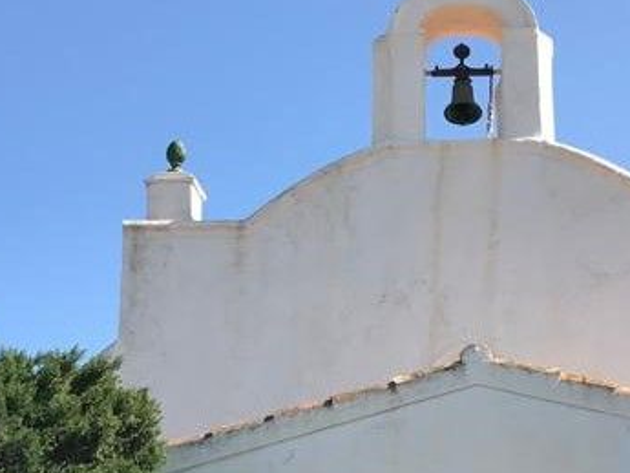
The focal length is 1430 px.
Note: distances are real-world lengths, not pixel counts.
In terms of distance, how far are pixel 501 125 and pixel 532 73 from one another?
42 cm

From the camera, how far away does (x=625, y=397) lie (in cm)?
607

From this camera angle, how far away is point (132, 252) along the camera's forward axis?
9.71 meters

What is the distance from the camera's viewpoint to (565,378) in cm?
613

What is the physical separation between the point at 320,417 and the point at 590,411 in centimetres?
117

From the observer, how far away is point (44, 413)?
545 centimetres

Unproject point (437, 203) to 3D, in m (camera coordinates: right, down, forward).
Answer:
(0.81, -0.22, 9.51)

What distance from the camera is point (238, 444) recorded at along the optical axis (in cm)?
627

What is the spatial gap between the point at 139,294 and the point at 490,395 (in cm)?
396

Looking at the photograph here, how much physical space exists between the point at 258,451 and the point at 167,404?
10.3 feet

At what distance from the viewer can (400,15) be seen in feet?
32.3

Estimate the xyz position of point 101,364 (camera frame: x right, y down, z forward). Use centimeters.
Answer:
(-85, 51, 579)

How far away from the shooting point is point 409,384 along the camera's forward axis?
20.3ft

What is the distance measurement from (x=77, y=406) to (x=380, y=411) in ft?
4.48

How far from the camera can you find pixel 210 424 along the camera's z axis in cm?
922

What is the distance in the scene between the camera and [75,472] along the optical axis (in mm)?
5350

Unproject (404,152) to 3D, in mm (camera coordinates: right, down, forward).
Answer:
(602, -564, 9623)
